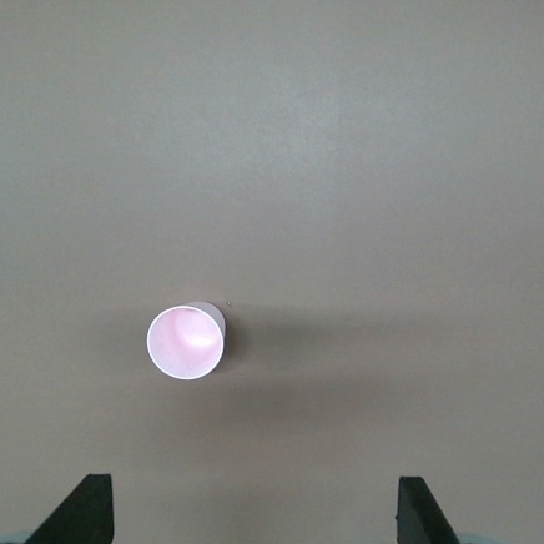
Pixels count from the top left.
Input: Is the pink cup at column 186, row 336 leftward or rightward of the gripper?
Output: Left
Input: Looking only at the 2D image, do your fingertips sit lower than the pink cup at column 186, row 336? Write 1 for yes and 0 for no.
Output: 1
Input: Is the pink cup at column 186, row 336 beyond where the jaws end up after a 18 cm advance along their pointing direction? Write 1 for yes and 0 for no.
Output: 1
